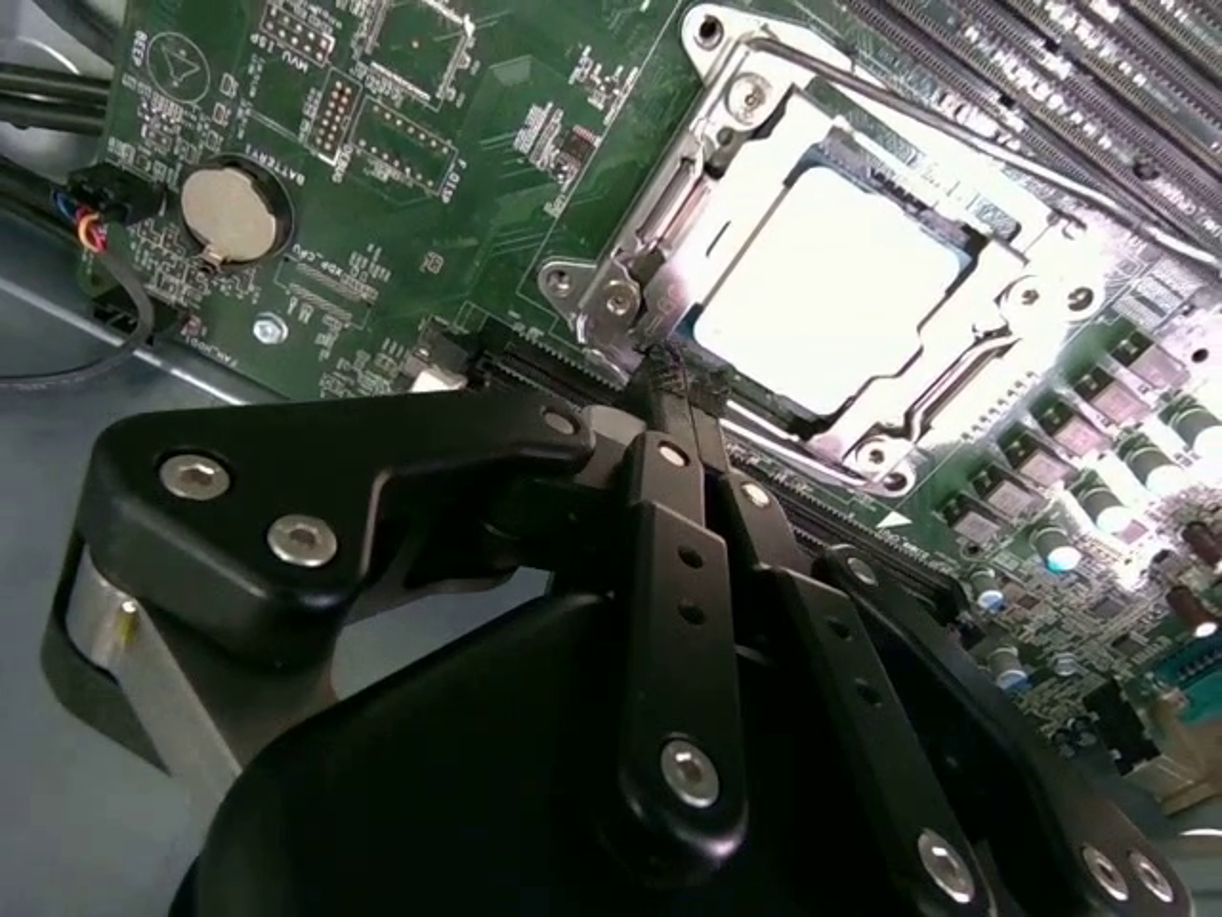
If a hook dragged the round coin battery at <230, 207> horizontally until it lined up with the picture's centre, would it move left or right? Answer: Right
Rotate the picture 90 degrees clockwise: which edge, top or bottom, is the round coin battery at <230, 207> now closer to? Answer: Top
